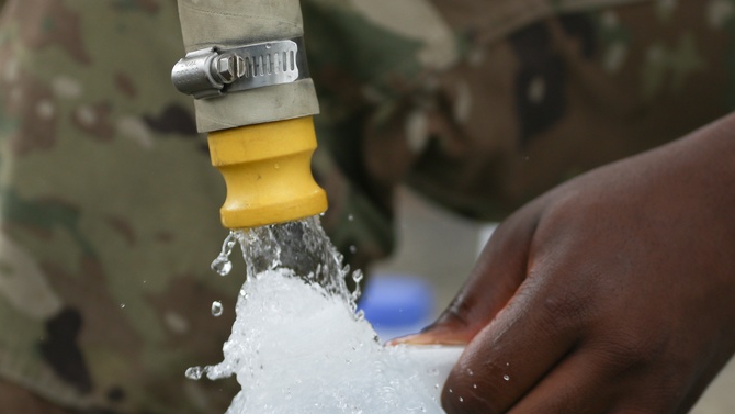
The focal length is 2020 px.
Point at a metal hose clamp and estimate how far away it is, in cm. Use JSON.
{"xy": [240, 68], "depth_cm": 74.2}
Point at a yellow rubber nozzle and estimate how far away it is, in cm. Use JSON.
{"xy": [268, 172], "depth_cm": 75.4}
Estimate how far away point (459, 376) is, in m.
0.804
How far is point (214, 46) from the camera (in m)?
0.743
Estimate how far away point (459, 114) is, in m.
1.080
